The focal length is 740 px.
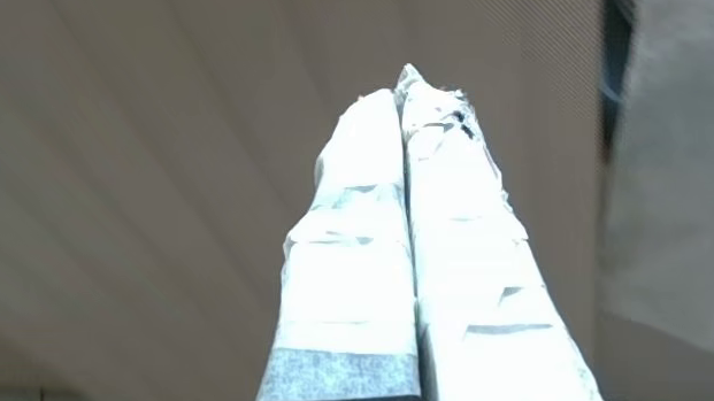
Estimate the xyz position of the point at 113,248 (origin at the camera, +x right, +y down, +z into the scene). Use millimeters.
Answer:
(-182, 36, 553)

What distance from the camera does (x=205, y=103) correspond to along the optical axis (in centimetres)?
39.6

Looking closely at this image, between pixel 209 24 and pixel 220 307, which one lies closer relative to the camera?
pixel 209 24

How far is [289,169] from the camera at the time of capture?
43.5 centimetres

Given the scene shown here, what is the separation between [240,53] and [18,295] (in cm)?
41.3

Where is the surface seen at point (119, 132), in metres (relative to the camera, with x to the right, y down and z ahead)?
(-0.140, -0.040, 0.430)

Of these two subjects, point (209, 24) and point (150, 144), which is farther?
point (150, 144)

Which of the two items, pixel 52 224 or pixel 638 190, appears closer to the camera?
pixel 638 190

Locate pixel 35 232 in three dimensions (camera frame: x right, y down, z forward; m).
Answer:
(-0.241, 0.024, 0.549)

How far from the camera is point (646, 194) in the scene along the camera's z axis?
442mm

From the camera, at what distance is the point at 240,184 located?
1.498 ft

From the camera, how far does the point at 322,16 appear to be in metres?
0.332

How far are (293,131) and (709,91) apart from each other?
0.223m

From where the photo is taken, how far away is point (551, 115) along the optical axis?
36.7 centimetres

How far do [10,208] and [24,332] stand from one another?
0.254 metres

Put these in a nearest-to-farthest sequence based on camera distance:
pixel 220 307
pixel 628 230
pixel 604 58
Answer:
1. pixel 604 58
2. pixel 628 230
3. pixel 220 307

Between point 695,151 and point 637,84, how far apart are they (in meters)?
0.053

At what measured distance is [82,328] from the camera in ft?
2.273

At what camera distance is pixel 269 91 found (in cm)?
38.0

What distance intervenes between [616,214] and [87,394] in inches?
25.23

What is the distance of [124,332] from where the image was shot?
0.687 meters

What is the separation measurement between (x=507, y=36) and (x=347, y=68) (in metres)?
0.078

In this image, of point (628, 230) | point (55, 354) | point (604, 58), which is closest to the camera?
point (604, 58)
